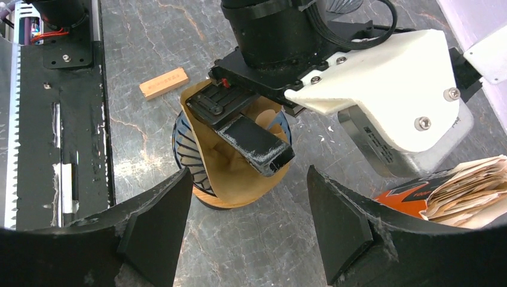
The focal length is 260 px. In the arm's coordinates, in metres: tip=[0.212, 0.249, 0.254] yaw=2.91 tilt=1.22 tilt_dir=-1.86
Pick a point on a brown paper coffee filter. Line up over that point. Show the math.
Brown paper coffee filter: pixel (245, 179)
Going straight down, the gripper lands at: (249, 173)
Offset right in the picture: about 0.004 m
Offset up in the picture: about 0.007 m (measured in the arm's xy plane; from this camera angle, the point appears below the landing spot)
Picture right, in the arm's axes = (cos(yaw), sin(yaw)) = (cos(2.91), sin(2.91)) = (-0.973, 0.230)
Picture up, in the arm's axes = (-sin(yaw), cos(yaw)) = (-0.230, -0.973)
Move = offset right * picture right + offset up * picture up = 0.004 * (-0.973, 0.230) + 0.007 * (-0.230, -0.973) = (-0.006, -0.006) m
Goal = tip + move = (0.212, 0.249) + (-0.006, -0.006) = (0.206, 0.243) m
Distance to move = sqrt((-0.006)^2 + (-0.006)^2) = 0.008 m
Already lined up (within 0.02 m)? 0.008 < 0.02, so yes
